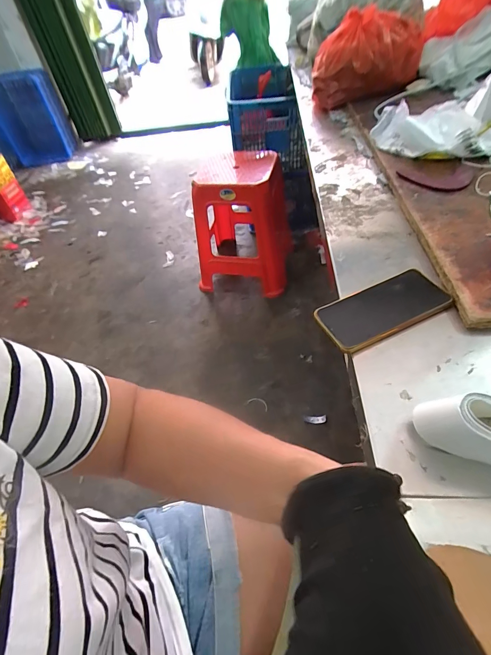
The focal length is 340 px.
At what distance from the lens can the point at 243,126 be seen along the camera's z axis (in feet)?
4.944

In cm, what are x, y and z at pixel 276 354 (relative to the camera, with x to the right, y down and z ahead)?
(11.9, 10.5, 131.3)

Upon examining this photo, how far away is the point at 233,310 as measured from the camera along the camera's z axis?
1522mm

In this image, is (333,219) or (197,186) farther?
(197,186)

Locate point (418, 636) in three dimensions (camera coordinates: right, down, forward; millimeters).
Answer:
(64, 114, 126)

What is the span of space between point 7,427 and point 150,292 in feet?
5.150

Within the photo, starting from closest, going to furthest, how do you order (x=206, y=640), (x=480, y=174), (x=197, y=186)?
1. (x=206, y=640)
2. (x=480, y=174)
3. (x=197, y=186)

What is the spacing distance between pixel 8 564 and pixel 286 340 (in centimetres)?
119.7

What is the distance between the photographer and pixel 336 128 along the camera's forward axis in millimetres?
841

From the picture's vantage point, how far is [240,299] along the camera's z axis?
1.567m

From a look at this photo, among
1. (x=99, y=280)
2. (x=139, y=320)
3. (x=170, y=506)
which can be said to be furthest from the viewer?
(x=99, y=280)

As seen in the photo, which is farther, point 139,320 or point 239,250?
point 239,250

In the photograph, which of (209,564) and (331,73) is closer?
(209,564)

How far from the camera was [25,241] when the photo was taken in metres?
2.157

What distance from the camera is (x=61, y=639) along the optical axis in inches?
5.81

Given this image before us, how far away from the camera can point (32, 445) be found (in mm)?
197

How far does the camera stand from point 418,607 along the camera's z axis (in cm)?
13.2

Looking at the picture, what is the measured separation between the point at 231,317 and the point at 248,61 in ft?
4.436

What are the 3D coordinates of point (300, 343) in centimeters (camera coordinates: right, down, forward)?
(20.7, 6.1, 129.1)

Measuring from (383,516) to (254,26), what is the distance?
1.831 metres

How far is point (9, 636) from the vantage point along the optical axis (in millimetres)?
133

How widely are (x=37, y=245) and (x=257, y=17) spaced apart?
1.709 meters

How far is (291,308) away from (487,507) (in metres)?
1.167
